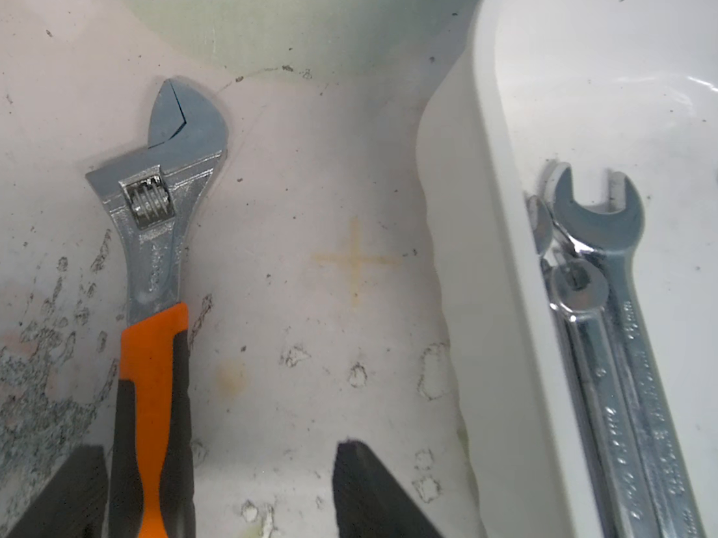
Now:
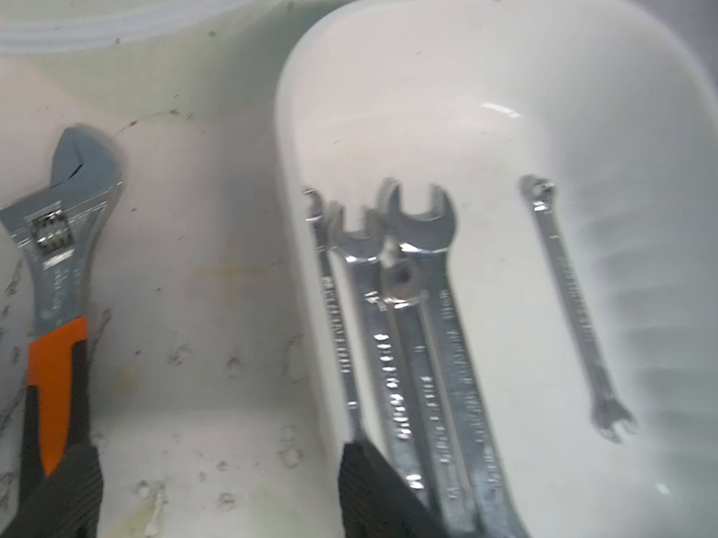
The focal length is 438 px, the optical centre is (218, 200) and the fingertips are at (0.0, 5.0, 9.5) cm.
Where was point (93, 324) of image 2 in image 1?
[193, 312]
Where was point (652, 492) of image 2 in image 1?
out of view
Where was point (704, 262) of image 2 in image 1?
out of view
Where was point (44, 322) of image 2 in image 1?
[139, 306]
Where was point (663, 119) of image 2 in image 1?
out of view
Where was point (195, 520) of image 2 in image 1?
out of view
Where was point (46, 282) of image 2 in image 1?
[142, 259]
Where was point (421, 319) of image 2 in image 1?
[594, 336]
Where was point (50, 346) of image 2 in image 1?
[147, 335]
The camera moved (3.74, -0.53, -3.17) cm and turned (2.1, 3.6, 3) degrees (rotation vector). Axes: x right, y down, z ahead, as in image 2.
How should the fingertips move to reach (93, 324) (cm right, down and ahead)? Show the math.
Match in image 1: (193, 312)
Lens distortion: small
With the camera's turn undone = (193, 312) rotated by (-2.1, -3.6, -3) degrees = (171, 332)
Parallax in x = 171 − 93 = 78 px
Pixels from centre = 171 − 218 = -47 px
Depth = (focal length × move right − pixels from centre × move ahead) / parallax = (438 × 3.74 − (-47) × (-3.17)) / 78 = (1638.12 − 148.99) / 78 = 1489.13 / 78 = 19.1 cm
Right of the camera ≈ -5.4 cm
Down from the camera ≈ 5.0 cm
From the fingertips = (right, down, depth) − fingertips = (-5.4, 5.0, 19.1) − (0.0, 5.0, 9.5) = (-5.4, 0.0, 9.6) cm
Between the fingers? no
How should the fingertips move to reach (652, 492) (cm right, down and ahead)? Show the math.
Match in image 1: out of view, so can't triangulate
Depth by eye ≈ 18.4 cm
Right of the camera ≈ 18.4 cm
Down from the camera ≈ 11.5 cm
From the fingertips = (right, down, depth) − fingertips = (18.4, 11.5, 18.4) − (0.0, 5.0, 9.5) = (18.4, 6.5, 8.9) cm
Between the fingers? no
